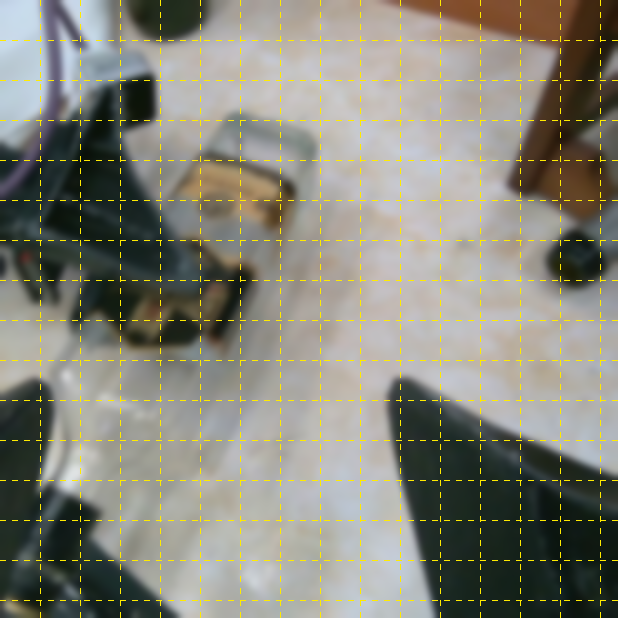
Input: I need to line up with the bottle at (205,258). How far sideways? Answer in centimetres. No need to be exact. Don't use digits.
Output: One centimetre to the left
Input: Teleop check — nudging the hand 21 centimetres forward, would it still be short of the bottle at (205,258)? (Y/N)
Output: N
